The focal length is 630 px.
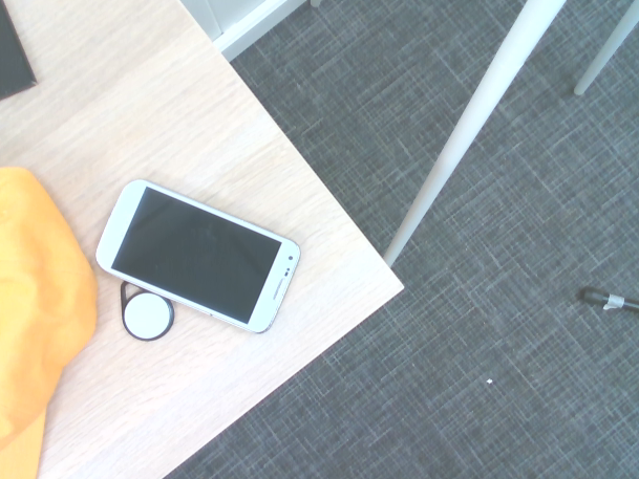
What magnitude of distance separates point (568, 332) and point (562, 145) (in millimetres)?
334

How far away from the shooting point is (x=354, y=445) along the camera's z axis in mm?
1117

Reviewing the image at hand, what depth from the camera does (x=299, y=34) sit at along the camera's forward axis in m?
1.188

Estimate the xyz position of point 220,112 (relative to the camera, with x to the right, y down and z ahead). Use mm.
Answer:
(-68, -88, 440)

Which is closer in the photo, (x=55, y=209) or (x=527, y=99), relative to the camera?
(x=55, y=209)

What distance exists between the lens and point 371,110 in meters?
1.180

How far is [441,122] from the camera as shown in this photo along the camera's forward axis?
3.856 ft

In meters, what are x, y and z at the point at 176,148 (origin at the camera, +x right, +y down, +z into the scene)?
(-0.098, -0.063, 0.439)

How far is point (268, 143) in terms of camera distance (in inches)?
17.34

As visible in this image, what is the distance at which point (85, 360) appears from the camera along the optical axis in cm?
43.6

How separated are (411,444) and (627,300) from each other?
451 millimetres

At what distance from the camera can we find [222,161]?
44.0 cm

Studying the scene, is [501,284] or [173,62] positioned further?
[501,284]

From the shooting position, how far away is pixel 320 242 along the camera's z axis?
0.439m

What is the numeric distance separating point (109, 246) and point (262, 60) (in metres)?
0.834

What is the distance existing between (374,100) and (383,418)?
57.7 centimetres

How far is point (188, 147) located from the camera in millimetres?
439

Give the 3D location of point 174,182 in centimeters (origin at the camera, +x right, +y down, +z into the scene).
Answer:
(-10.0, -3.9, 43.9)

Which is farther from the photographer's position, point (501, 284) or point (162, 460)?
point (501, 284)

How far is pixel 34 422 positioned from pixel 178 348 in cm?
10.6

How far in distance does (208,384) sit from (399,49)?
89.8cm
